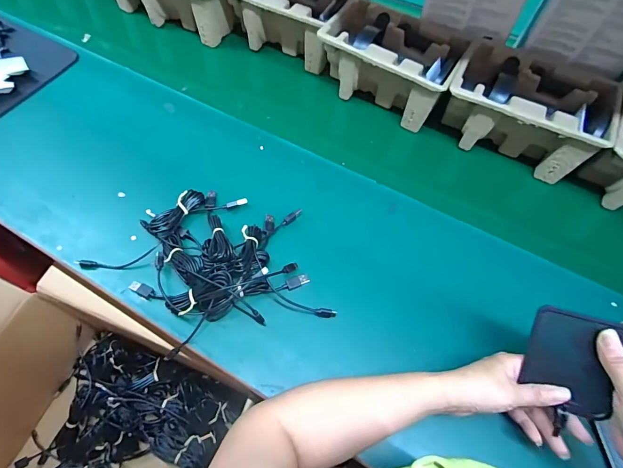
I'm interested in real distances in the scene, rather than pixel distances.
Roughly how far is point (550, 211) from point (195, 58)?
755mm

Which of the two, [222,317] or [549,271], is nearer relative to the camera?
[222,317]

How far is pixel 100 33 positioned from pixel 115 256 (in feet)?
2.275

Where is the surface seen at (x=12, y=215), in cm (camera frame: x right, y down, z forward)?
(-44.0, -2.7, 50.3)

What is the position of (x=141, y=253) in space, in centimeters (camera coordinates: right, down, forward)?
(-23.7, 2.6, 48.5)

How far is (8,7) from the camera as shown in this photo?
935mm

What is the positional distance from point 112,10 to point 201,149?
518mm

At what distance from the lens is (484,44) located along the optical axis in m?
0.576

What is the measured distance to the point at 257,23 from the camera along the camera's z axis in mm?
672

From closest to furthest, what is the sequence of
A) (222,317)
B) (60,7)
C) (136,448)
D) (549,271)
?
(222,317) < (549,271) < (136,448) < (60,7)

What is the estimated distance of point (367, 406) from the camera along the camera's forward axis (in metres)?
0.369

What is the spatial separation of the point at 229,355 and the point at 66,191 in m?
0.362

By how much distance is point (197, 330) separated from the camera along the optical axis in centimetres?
44.1

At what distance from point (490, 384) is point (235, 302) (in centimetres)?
29.4

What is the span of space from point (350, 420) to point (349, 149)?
0.536 meters

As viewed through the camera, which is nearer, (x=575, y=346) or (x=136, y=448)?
(x=575, y=346)

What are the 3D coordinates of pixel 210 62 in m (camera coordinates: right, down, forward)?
(-0.224, -0.378, 0.773)

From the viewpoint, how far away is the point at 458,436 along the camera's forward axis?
41.4 cm

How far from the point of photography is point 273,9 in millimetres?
620

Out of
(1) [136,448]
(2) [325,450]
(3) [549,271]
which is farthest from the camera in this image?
(1) [136,448]

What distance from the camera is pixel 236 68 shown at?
2.526 ft

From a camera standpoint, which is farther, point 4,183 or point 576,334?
point 4,183

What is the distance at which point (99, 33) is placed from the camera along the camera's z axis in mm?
852
